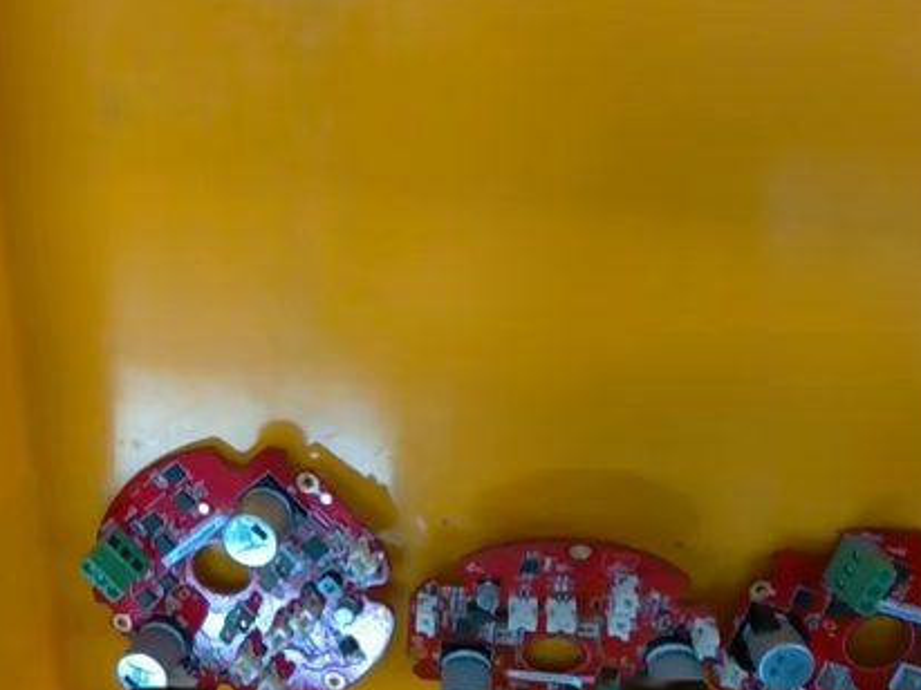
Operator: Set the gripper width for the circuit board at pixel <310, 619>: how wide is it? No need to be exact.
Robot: 3 inches
